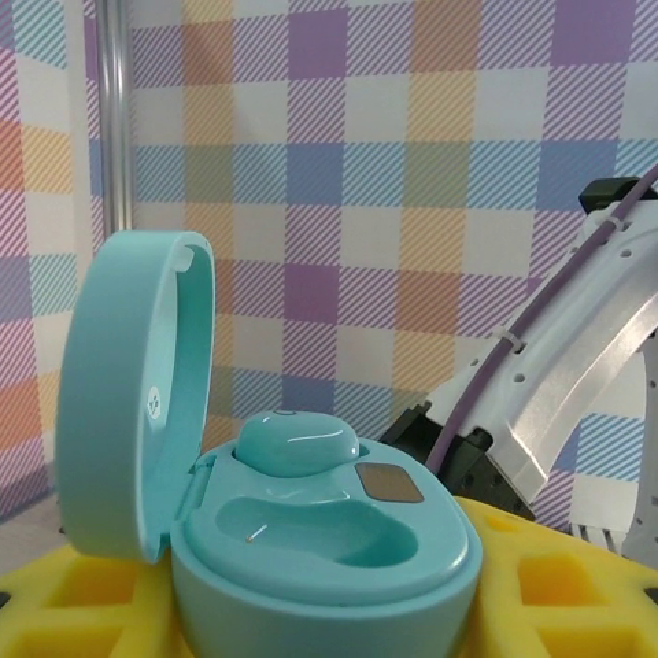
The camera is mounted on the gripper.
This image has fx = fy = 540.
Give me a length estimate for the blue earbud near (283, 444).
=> 2.0 centimetres
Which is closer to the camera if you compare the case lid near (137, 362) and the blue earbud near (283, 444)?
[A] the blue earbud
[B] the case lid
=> B
